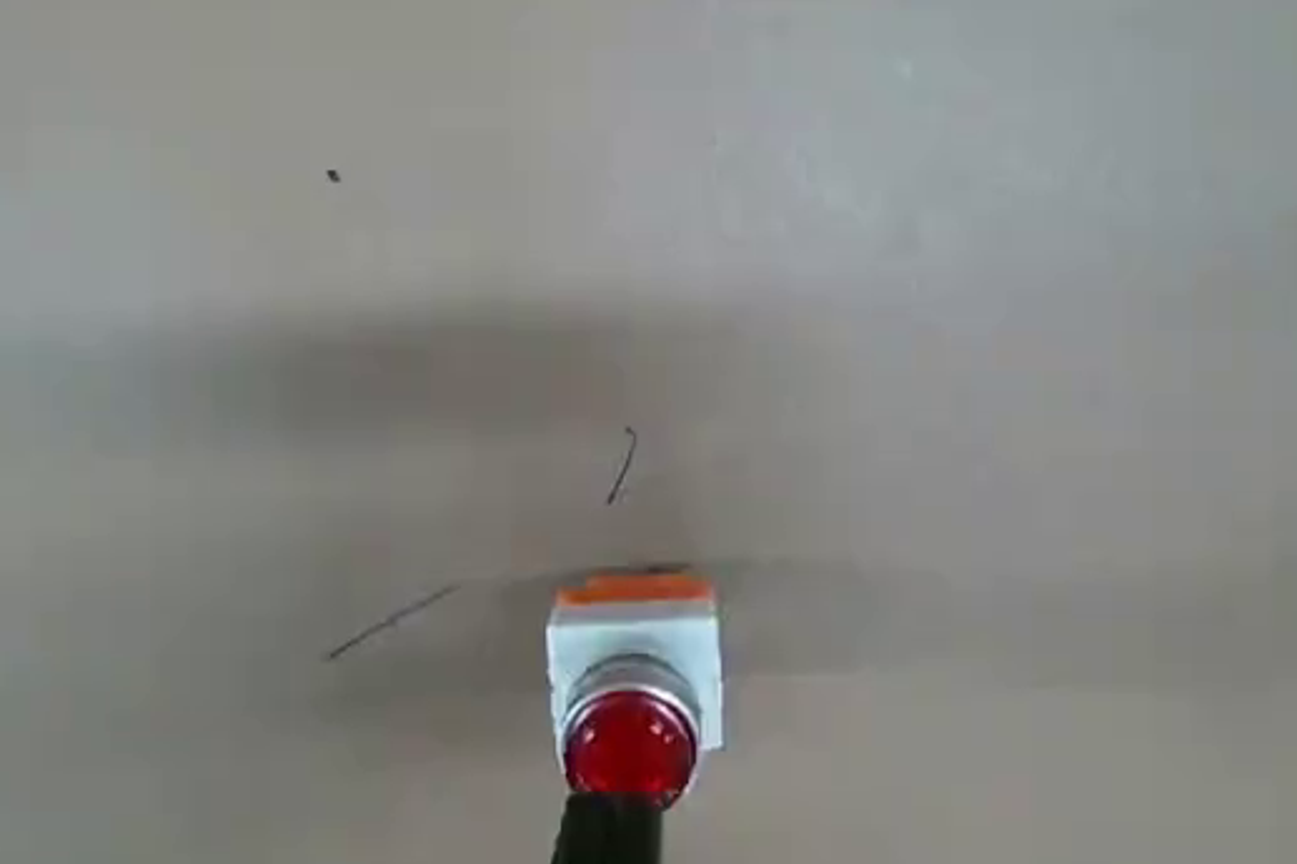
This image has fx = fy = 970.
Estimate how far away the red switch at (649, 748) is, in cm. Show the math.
Physical size ≈ 2.4 cm
Edges: (570, 734), (695, 756)
Apparent size = √((695 − 570)² + (756 − 734)²) = 127 px
Depth = focal length × physical size ÷ apparent size = 970 × 2.4 ÷ 127 = 18.3 cm
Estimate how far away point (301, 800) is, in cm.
26.7
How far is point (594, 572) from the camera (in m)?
0.252
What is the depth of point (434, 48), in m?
0.222
